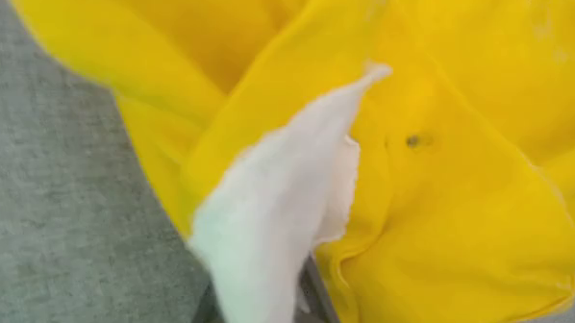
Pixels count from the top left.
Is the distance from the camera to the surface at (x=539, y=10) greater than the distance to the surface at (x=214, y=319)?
Yes
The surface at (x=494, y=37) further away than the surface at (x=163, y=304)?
Yes
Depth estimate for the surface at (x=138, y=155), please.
8.7 cm
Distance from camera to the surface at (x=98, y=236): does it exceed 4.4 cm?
Yes
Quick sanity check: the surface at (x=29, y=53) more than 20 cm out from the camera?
No
